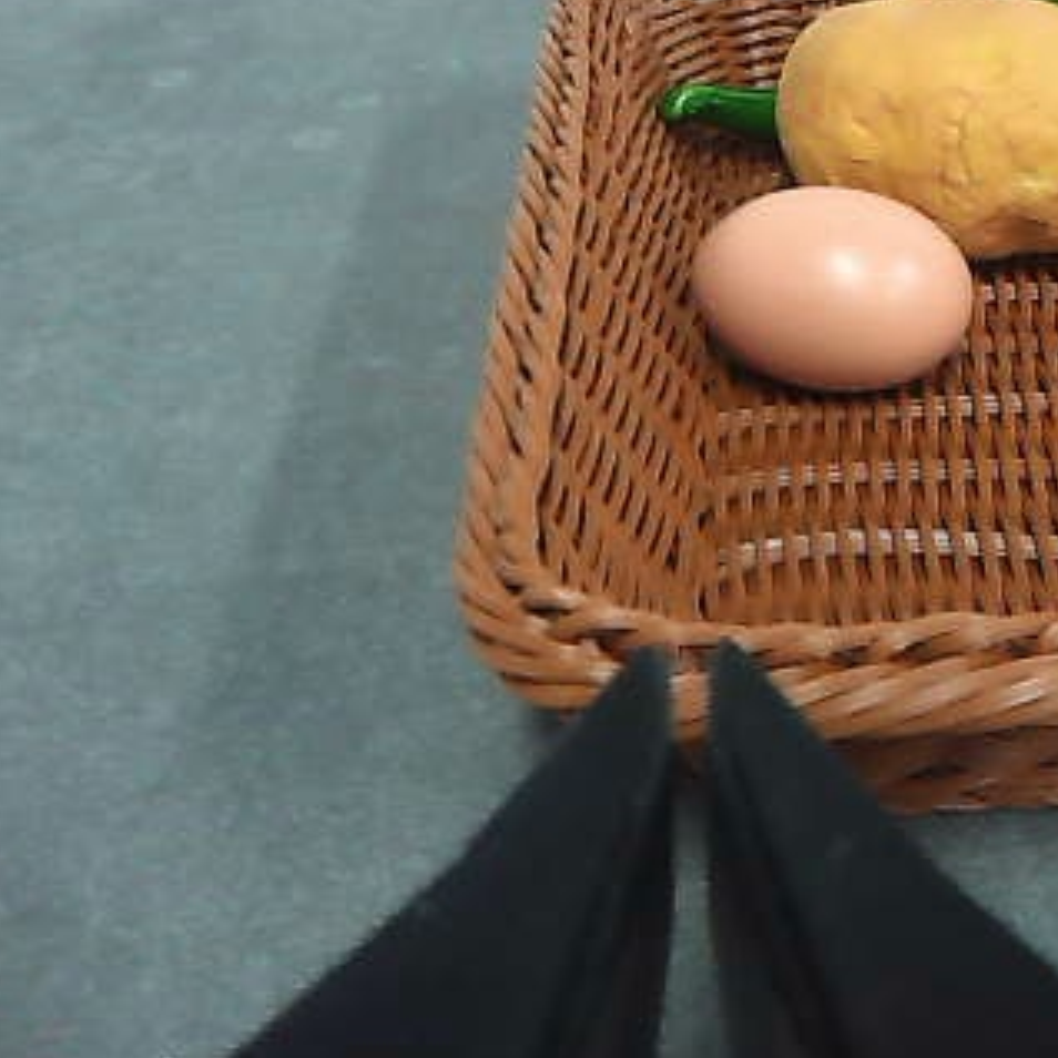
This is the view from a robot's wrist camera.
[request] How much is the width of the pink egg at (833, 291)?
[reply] 5.9 cm
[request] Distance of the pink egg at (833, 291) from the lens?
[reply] 30.8 cm
